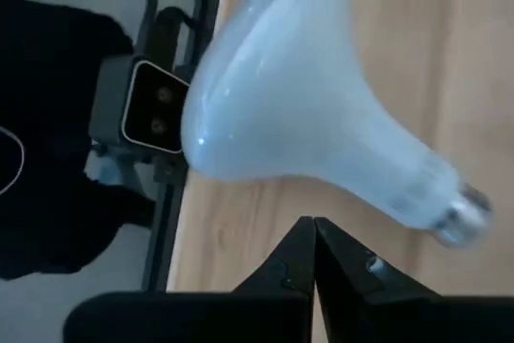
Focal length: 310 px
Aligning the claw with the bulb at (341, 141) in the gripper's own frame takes one centimetre right and three centimetres up.
